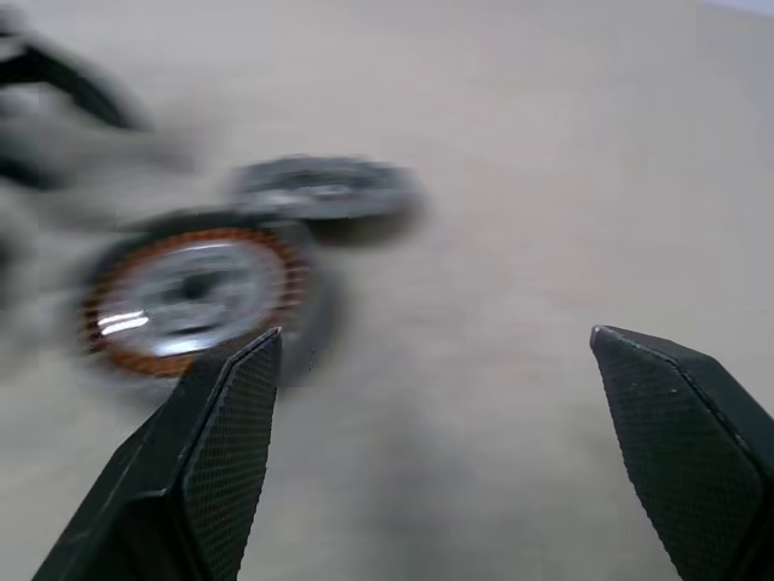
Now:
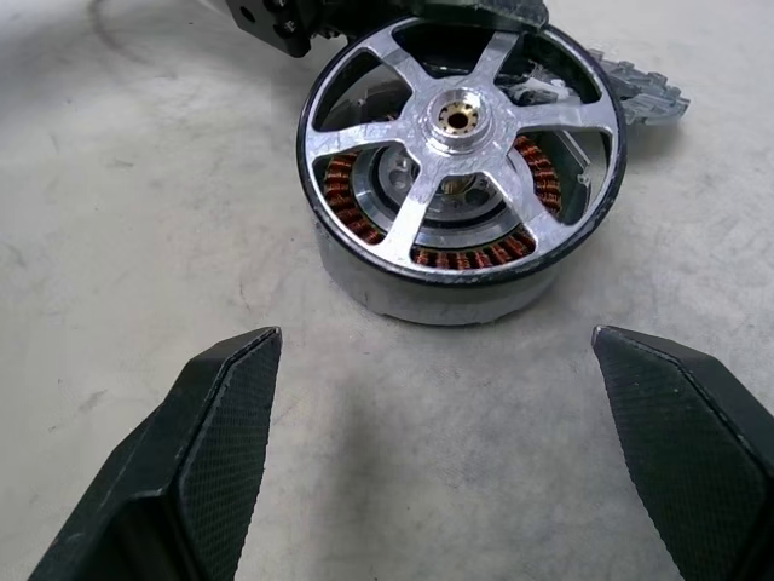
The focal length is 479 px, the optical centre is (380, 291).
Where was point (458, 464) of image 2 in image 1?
hidden
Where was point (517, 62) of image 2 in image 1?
moved
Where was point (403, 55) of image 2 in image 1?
moved
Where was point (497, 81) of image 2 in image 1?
moved
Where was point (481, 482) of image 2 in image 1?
hidden
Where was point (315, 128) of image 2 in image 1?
moved
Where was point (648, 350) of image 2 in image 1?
on the gripper
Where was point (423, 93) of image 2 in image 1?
moved
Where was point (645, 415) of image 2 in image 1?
on the gripper
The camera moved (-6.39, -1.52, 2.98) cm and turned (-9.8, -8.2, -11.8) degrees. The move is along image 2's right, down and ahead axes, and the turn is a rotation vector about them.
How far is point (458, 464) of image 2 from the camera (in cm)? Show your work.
In image 1: hidden, so can't triangulate
Estimated depth ≈ 12.4 cm
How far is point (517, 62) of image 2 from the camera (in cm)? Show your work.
In image 1: it moved, so can't triangulate
Estimated depth ≈ 13.8 cm
